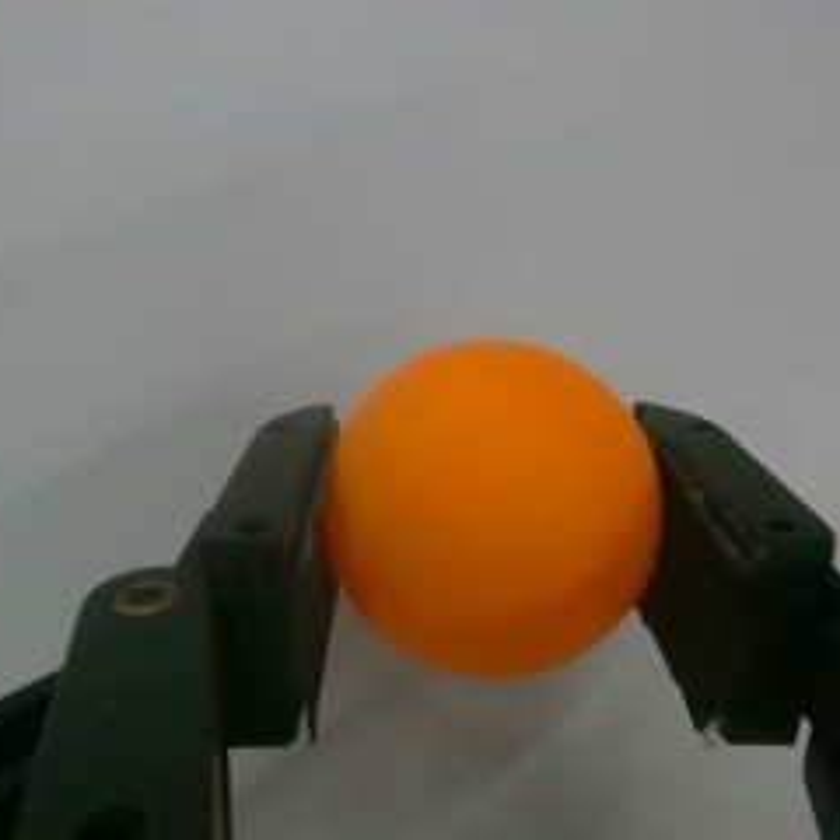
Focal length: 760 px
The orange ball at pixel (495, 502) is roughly 3.3 centimetres across.
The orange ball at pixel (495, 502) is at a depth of 6.9 centimetres.
